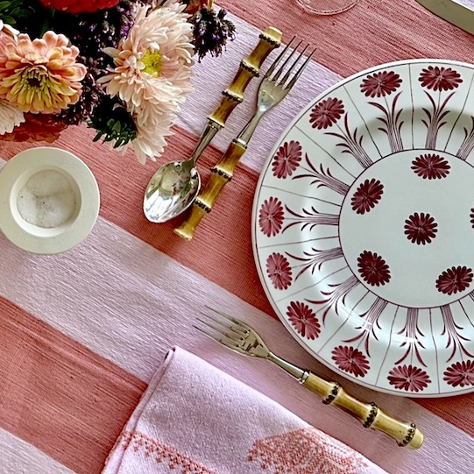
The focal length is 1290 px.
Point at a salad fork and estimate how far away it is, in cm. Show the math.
Location: (305, 377)
Edge pixels: (201, 317), (420, 445)
Size in pixels = sqrt((420 - 201)^2 + (445 - 317)^2) = 254 px
Physical size: about 19.9 cm
Depth = focal length * physical size / size in pixels = 1290 * 19.9 / 254 = 101.1 cm
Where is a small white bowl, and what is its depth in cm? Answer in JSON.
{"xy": [45, 200], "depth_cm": 99.4}
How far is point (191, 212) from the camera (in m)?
1.029
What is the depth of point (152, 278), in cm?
103.4
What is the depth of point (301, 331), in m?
1.018
